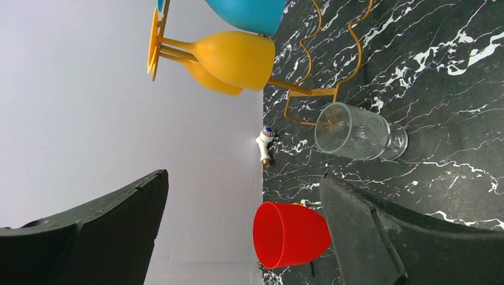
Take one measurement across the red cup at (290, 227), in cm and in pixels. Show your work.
Real size ≈ 7.5 cm
Edges: (287, 204), (295, 265)
Size in pixels = sqrt((295 - 287)^2 + (265 - 204)^2) = 62 px
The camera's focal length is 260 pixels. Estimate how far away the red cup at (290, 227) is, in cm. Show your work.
Depth = focal length * real size / size in pixels = 260 * 7.5 / 62 = 31.5 cm
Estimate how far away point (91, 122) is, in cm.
57.9
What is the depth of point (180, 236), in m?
0.591
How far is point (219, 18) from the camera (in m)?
0.827
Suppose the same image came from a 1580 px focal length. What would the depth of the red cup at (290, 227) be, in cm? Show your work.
Depth = focal length * real size / size in pixels = 1580 * 7.5 / 62 = 191.1 cm
